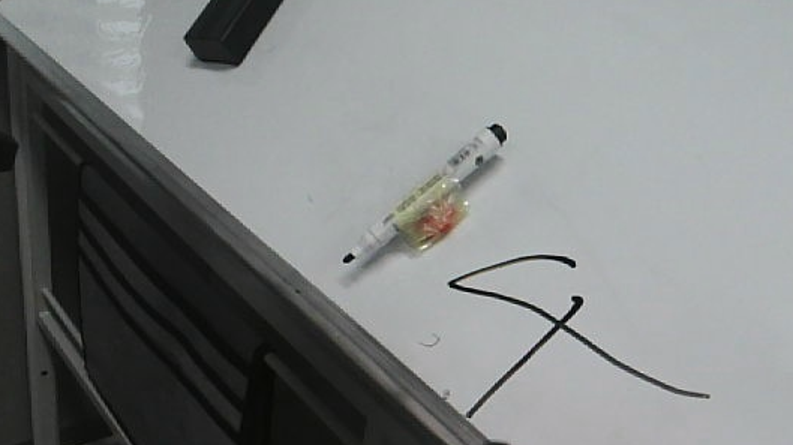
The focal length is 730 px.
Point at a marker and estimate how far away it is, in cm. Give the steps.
Position in the image: (432, 210)
Edge pixels: (417, 188), (451, 227)
Apparent size = √((451 - 417)² + (227 - 188)²) = 52 px
Real size ≈ 3.3 cm
Distance from the camera = focal length × real size / apparent size = 730 × 3.3 / 52 = 46.3 cm
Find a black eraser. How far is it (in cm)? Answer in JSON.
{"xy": [228, 26], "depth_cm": 61.8}
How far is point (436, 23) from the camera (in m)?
0.57
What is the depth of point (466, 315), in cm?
43.6
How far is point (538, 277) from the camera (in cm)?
43.1
